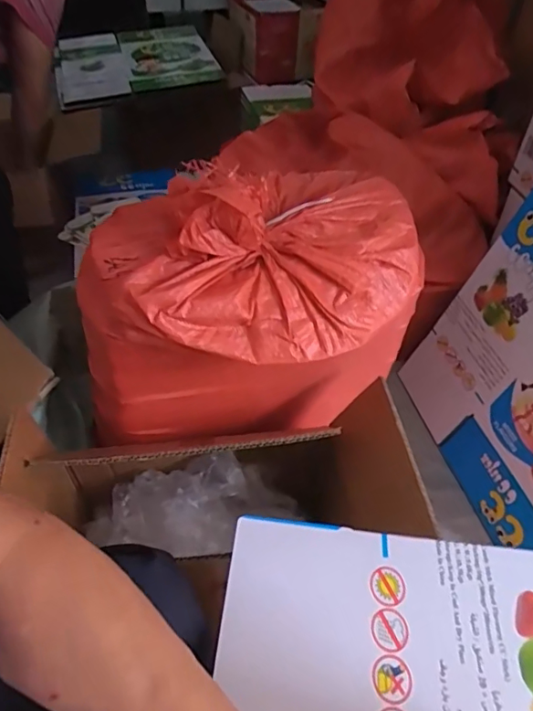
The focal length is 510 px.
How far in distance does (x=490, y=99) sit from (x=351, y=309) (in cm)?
92.4

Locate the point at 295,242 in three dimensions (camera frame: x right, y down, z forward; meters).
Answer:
(0.034, -0.131, 0.592)

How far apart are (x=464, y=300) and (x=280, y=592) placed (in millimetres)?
794

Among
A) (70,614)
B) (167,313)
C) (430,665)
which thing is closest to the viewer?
(70,614)

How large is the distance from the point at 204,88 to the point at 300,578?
173.0 centimetres

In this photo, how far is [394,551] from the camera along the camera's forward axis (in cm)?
47.7

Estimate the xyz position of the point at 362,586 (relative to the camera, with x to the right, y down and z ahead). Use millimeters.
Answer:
(86, 205, 453)

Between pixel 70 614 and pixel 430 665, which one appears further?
pixel 430 665

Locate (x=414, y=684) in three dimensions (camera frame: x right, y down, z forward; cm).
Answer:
(11.8, 26.3, 40.5)

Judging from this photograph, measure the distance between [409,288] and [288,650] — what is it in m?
0.409

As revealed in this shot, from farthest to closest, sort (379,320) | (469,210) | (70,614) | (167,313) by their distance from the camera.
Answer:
(469,210) > (379,320) > (167,313) > (70,614)

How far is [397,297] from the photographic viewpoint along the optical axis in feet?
1.992

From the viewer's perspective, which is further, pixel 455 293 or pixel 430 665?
pixel 455 293

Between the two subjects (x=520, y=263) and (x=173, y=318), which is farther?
(x=520, y=263)

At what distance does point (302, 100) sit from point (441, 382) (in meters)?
1.059

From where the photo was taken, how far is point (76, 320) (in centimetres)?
84.9

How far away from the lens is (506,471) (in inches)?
36.51

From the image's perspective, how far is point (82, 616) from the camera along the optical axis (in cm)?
28.9

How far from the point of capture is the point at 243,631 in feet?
1.423

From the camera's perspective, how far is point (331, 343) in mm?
592

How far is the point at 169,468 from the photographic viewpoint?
2.575 feet

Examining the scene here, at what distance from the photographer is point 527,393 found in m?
0.892

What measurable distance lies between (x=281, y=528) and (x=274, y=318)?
0.224 m
